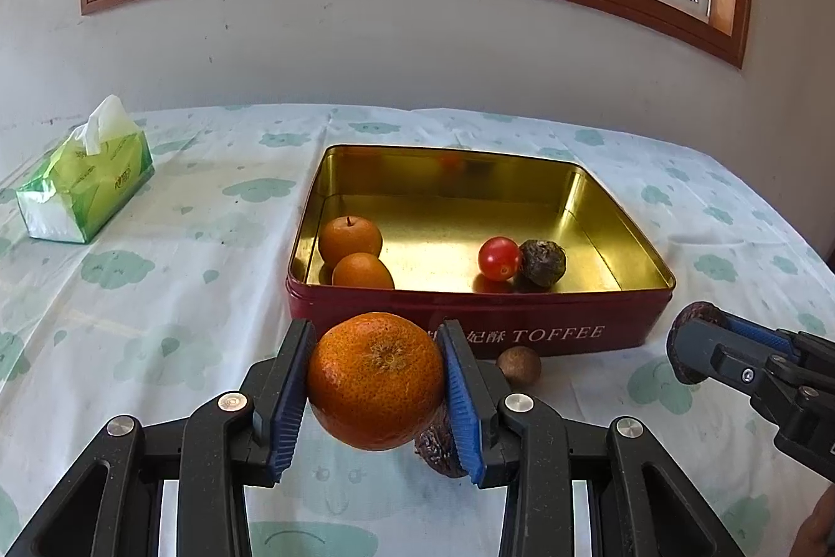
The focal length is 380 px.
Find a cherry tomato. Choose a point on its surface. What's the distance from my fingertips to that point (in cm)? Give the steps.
Where the fingertips would meet: pixel (373, 329), depth ≈ 13.1 cm
Cherry tomato: pixel (498, 255), depth ≈ 24.6 cm
Forward = object depth - fingertip depth = 24.6 - 13.1 = 11.5 cm
Right of the fingertips ≈ 8.3 cm
Down from the fingertips ≈ -1.7 cm
Total distance = √(forward² + right² + down²) = √(11.5² + 8.3² + (-1.7)²) = 14.3 cm
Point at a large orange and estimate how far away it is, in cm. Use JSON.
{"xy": [377, 371], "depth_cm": 9.4}
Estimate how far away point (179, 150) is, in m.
0.429
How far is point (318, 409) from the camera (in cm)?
9.7
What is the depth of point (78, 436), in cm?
13.4
